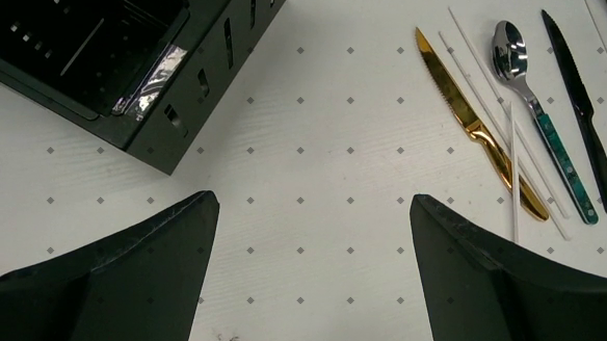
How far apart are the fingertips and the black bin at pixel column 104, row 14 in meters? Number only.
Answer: 0.243
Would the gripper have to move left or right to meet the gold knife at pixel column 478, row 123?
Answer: right
